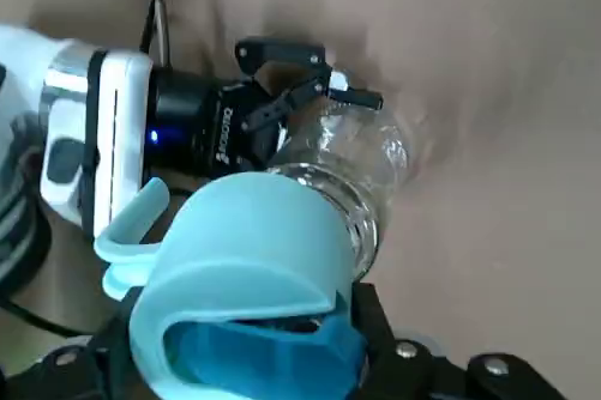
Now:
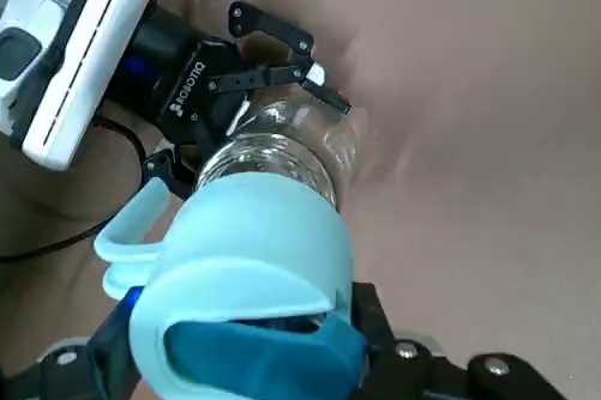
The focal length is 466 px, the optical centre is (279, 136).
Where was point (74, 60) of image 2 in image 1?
[107, 151]
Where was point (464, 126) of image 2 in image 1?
[513, 76]
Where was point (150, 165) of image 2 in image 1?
hidden
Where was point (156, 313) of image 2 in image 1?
moved
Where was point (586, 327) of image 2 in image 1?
out of view
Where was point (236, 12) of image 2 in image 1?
[242, 52]
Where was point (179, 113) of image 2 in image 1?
[226, 160]
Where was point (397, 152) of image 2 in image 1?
[451, 126]
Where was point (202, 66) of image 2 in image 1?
[230, 111]
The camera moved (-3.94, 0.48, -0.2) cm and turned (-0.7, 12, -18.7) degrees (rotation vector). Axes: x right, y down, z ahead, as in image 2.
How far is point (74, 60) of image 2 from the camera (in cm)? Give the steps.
Same point in image 1: (107, 151)
Lens distortion: small
Corrected for the turn = (107, 151) rotated by (0.7, -12, 18.7) degrees = (-8, 68)
Disparity in x = -8 − 74 = -82 px
Pixels from centre = -8 − 279 = -287 px
Depth = (focal length × move right − pixels from centre × move ahead) ÷ disparity = (466 × (-3.94) − (-287) × (-0.2)) ÷ (-82) = (-1836.04 − 57.4) ÷ (-82) = -1893.44 ÷ (-82) = 23.1 cm
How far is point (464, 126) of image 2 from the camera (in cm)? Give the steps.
Same point in image 1: (513, 76)
Lens distortion: small
Corrected for the turn = (513, 76) rotated by (0.7, -12, 18.7) degrees = (410, 132)
Disparity in x = 410 − 464 = -54 px
Pixels from centre = 410 − 279 = 131 px
Depth = (focal length × move right − pixels from centre × move ahead) ÷ disparity = (466 × (-3.94) − 131 × (-0.2)) ÷ (-54) = (-1836.04 − (-26.2)) ÷ (-54) = -1809.84 ÷ (-54) = 33.5 cm
